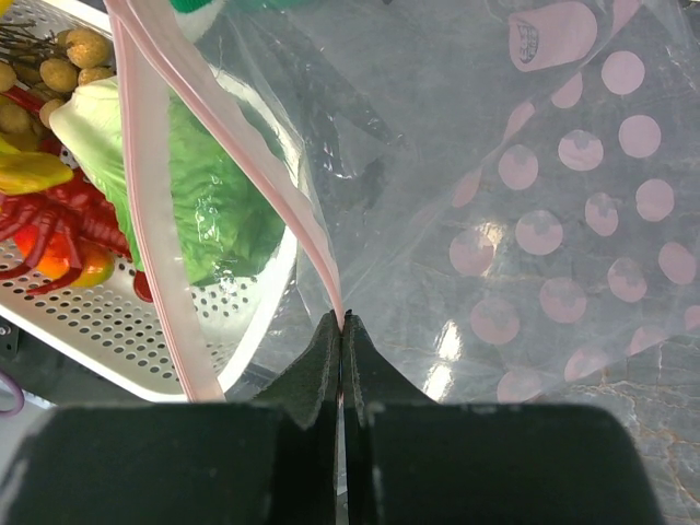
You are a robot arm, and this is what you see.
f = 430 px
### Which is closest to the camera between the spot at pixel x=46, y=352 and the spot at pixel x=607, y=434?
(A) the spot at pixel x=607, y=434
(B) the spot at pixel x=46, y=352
A

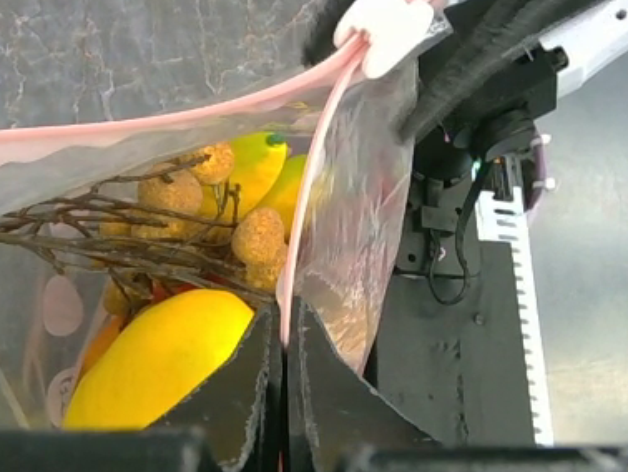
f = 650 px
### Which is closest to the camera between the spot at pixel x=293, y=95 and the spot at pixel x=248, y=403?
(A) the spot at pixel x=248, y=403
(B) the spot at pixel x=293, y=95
A

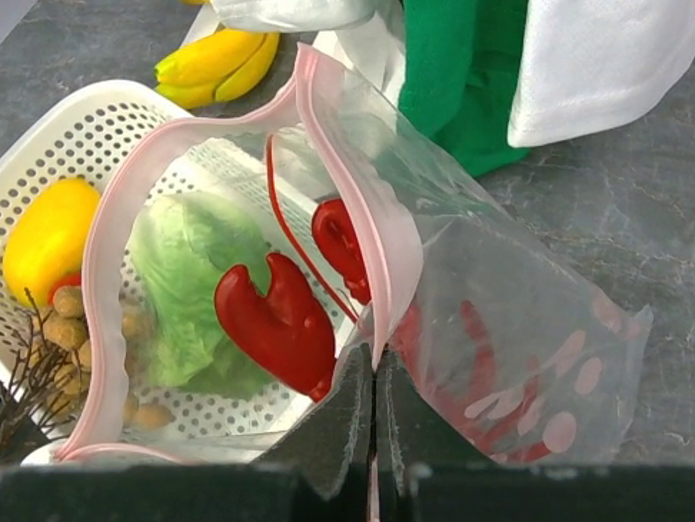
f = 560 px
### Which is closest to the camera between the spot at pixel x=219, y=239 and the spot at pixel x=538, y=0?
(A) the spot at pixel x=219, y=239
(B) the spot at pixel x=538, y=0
B

